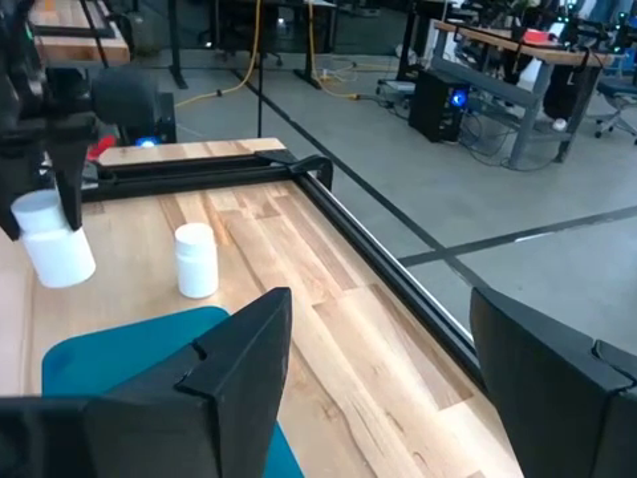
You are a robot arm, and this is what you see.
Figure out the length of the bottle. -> around 3.1in
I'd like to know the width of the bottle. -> It measures about 1.4in.
